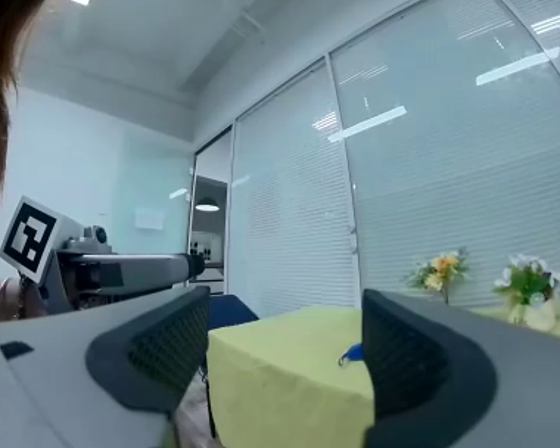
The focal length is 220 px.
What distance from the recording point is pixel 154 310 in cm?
7.0

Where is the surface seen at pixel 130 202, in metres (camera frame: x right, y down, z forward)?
(-1.562, -0.173, 2.065)

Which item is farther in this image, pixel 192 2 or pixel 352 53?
pixel 192 2

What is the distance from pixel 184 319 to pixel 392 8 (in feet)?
5.625

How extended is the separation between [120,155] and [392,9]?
2761 mm

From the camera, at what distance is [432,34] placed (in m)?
0.749

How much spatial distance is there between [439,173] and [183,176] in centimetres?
255.4

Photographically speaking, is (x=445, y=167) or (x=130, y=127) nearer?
(x=445, y=167)

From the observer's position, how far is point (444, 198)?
77.9 centimetres

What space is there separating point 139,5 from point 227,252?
9.013 feet

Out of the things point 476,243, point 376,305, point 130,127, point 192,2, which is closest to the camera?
point 376,305

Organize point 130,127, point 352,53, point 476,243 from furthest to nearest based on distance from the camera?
point 130,127 → point 352,53 → point 476,243

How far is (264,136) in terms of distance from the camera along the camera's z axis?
65.03 inches

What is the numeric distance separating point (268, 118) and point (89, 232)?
1.677 m

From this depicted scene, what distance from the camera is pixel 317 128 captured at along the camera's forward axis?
127.5 centimetres

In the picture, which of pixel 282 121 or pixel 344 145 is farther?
pixel 282 121

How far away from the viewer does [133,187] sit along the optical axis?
2099 millimetres

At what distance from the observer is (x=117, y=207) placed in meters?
1.968

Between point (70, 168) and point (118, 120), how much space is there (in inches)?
30.78

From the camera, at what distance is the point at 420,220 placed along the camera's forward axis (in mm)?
845

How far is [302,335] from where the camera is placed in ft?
2.298

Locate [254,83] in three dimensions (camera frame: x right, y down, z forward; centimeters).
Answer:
(-24.6, -131.5, 181.4)

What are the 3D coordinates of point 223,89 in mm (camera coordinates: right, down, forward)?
(-683, -1576, 2270)
